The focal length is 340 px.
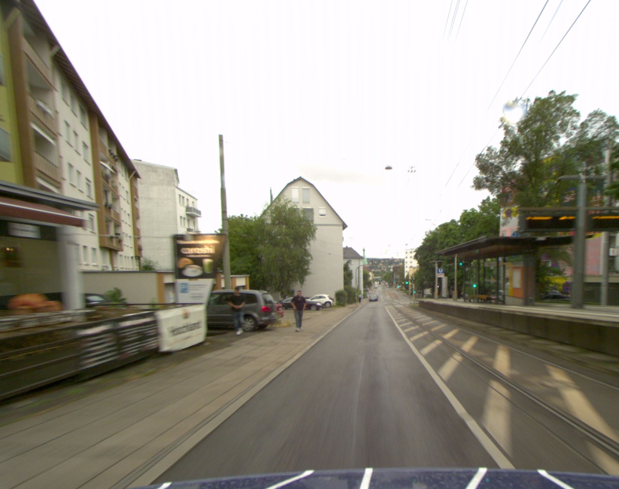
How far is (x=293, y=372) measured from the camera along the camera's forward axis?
294 inches

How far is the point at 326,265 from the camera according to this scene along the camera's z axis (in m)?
46.7

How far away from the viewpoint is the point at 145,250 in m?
59.5

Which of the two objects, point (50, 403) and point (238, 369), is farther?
point (238, 369)

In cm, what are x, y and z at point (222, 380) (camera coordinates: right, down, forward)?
(-169, 272, 680)

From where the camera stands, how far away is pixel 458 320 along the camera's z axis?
53.1ft

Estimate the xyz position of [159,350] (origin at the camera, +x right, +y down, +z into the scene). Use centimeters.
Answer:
(-315, 232, 768)

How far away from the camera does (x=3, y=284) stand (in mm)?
10203

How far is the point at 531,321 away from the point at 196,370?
12.7 metres

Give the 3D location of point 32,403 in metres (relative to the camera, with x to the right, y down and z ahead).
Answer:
(-3.70, 2.21, 5.07)

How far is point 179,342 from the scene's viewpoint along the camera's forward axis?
8.39 metres

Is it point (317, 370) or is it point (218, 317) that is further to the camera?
point (218, 317)

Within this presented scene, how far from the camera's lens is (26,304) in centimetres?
896

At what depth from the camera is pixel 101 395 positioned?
584 centimetres

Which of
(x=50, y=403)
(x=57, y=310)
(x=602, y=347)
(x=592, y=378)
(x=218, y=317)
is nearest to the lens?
(x=50, y=403)

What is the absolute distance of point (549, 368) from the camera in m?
7.62

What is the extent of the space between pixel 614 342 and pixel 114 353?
34.9 feet

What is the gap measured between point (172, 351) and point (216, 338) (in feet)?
18.4

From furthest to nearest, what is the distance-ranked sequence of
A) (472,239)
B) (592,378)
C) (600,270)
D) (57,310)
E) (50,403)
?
(472,239), (600,270), (57,310), (592,378), (50,403)

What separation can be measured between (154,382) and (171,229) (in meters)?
58.3

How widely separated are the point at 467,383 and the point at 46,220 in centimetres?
990

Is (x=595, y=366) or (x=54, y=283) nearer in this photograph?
(x=595, y=366)

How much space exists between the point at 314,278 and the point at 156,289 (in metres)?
30.4
